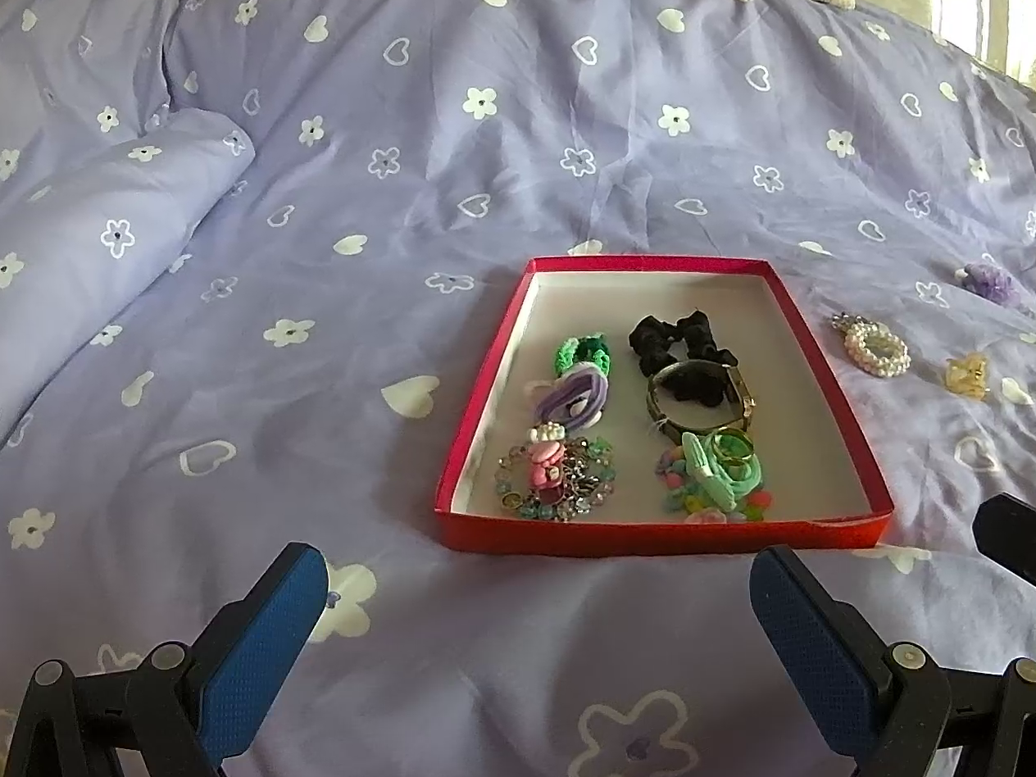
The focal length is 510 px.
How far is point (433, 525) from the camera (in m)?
0.232
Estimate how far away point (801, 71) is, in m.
0.516
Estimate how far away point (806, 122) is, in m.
0.539
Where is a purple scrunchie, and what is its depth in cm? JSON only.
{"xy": [587, 384], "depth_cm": 28.0}
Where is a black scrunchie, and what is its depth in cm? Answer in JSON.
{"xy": [651, 340], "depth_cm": 33.3}
